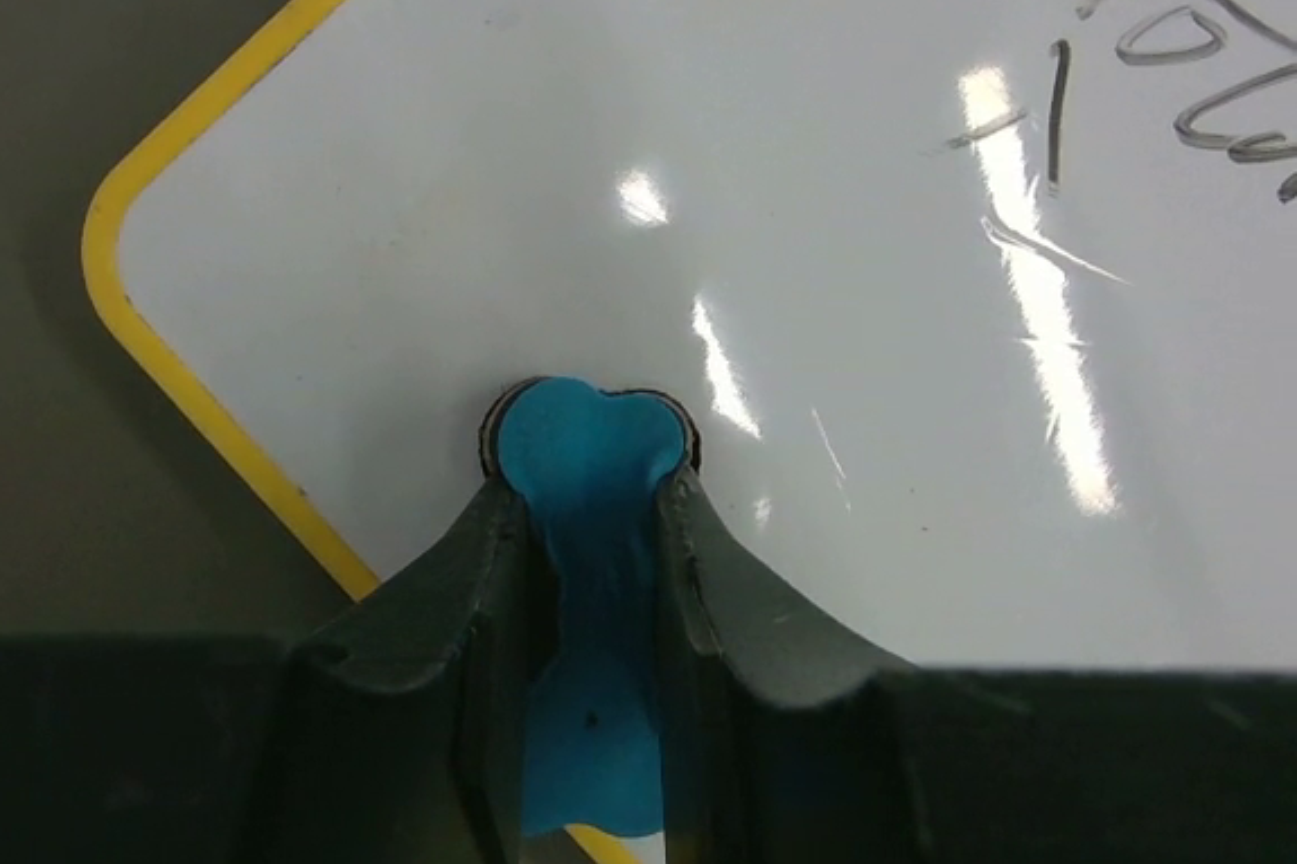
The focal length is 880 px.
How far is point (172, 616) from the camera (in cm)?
15.8
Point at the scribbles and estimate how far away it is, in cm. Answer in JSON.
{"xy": [1151, 34], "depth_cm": 15.1}
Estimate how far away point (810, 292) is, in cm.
14.9
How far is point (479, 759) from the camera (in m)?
0.078
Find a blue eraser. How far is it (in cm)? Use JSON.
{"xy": [587, 486], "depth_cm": 13.4}
